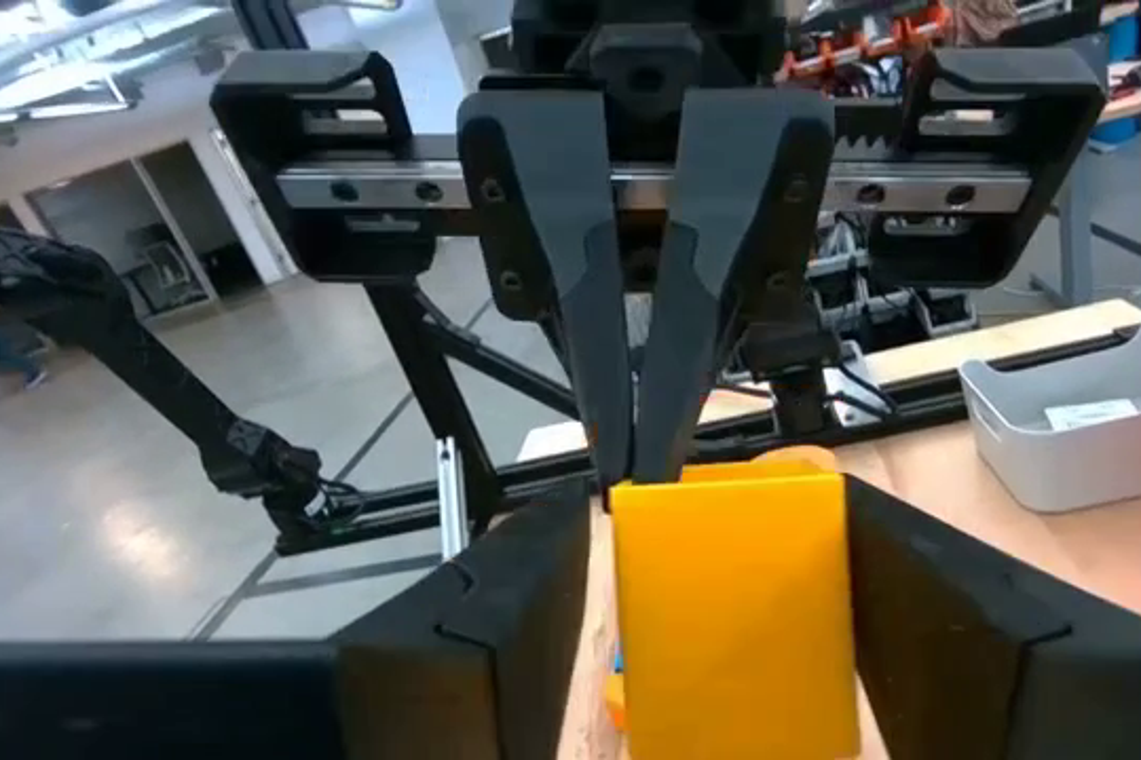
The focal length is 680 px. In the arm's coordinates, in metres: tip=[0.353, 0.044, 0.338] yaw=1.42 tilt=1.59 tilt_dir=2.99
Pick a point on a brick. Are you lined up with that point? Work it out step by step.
Brick: pixel (727, 581)
Spot straight below the gripper: (699, 500)
Gap right in the image ≈ 0.001 m
Gap up in the image ≈ -0.020 m
Image right, in the arm's axes = (cos(yaw), sin(yaw)) = (cos(1.42), sin(1.42)) = (0.150, 0.989)
Image up, in the arm's axes = (-sin(yaw), cos(yaw)) = (-0.989, 0.150)
Move = gap right × image right + gap up × image up = 0.001 × (0.150, 0.989) + (-0.020) × (-0.989, 0.150) = (0.020, -0.002) m
New position = tip + move = (0.353, 0.044) + (0.020, -0.002) = (0.373, 0.042) m
Length of the move = √(0.020² + (-0.002)²) = 0.02010 m
Lined up (within 0.02 m)? 0.02010 ≥ 0.02, so no
